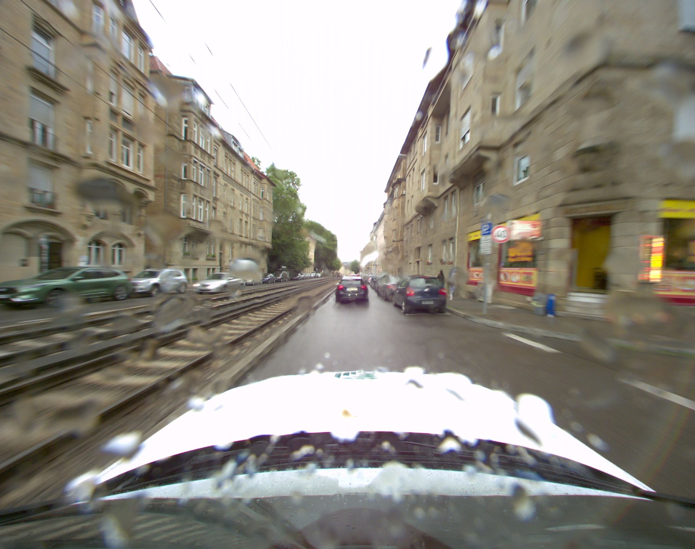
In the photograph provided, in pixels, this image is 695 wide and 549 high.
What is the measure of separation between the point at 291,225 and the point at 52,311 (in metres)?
48.5

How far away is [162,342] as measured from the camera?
5.51 metres

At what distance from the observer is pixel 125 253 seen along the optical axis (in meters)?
19.1

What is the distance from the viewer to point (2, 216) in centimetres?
1197

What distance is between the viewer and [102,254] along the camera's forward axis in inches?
685

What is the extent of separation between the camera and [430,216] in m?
23.7

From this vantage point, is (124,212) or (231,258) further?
(231,258)

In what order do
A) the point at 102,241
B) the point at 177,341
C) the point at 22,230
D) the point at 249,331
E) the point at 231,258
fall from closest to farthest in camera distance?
the point at 177,341
the point at 249,331
the point at 22,230
the point at 102,241
the point at 231,258

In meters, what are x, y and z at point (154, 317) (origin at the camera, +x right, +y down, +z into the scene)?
(-6.59, 1.45, 8.64)

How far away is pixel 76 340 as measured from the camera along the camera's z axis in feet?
17.2

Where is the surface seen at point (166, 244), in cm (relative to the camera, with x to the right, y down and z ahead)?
(-1646, -254, 2308)

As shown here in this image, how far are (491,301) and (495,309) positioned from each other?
3.18 m

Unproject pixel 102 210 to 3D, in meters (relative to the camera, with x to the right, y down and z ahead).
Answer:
(-16.40, -4.07, 17.07)

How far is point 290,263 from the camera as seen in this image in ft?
172

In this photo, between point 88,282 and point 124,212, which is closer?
point 88,282

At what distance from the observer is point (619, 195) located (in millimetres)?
7510

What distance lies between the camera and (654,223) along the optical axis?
24.2ft

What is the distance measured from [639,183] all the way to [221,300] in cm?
1690

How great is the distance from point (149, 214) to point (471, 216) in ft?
86.0

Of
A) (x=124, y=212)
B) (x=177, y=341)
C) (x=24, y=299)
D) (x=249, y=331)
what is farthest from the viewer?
(x=124, y=212)

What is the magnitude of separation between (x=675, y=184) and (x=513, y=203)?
4.36m

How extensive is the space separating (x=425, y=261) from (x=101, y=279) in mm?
22067
